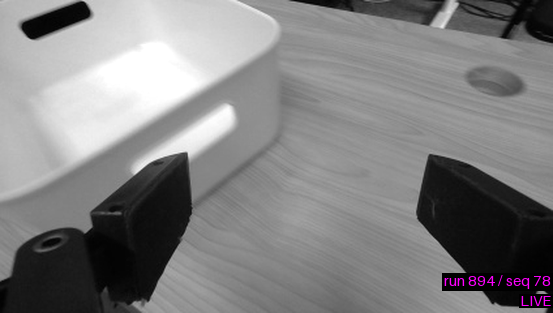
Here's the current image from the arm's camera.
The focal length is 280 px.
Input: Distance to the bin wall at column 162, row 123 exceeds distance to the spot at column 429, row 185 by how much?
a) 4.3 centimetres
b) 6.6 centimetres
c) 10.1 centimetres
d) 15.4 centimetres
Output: b
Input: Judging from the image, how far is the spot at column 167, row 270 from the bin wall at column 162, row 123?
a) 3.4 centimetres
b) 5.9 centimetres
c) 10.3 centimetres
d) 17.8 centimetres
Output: c
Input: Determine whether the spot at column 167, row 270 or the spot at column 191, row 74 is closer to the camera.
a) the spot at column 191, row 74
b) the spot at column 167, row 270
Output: b
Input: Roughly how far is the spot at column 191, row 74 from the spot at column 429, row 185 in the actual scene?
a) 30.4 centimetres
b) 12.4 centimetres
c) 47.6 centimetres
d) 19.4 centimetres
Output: a
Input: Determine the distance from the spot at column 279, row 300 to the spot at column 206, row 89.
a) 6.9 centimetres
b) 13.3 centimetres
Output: b
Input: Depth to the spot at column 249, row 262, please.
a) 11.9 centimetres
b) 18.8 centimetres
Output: b
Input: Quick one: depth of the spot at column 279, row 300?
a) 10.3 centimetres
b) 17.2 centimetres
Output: b
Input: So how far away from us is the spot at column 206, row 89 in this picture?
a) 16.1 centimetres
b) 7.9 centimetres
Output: a
